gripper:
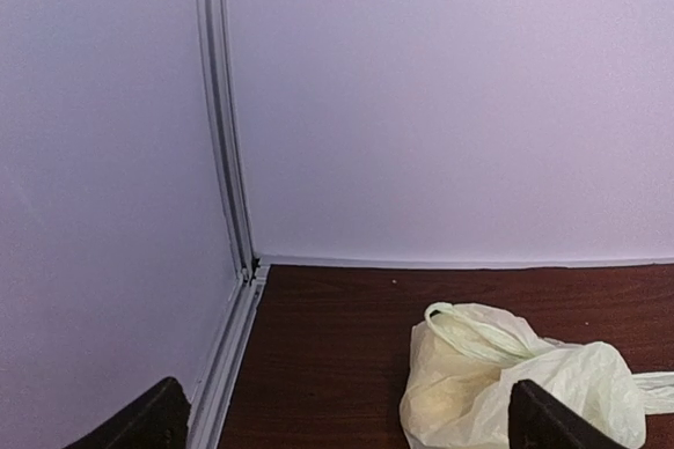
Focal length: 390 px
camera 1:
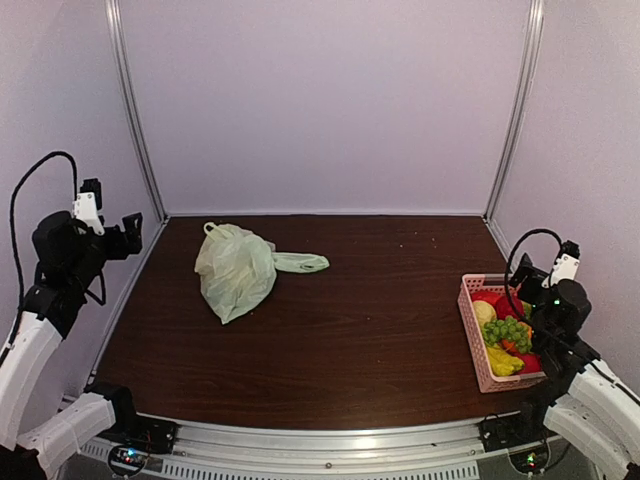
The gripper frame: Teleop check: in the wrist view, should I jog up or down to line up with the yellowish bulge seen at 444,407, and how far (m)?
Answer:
0.226m down
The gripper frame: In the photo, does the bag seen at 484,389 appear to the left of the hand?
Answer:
no
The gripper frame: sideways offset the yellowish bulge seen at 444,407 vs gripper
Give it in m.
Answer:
0.093m right
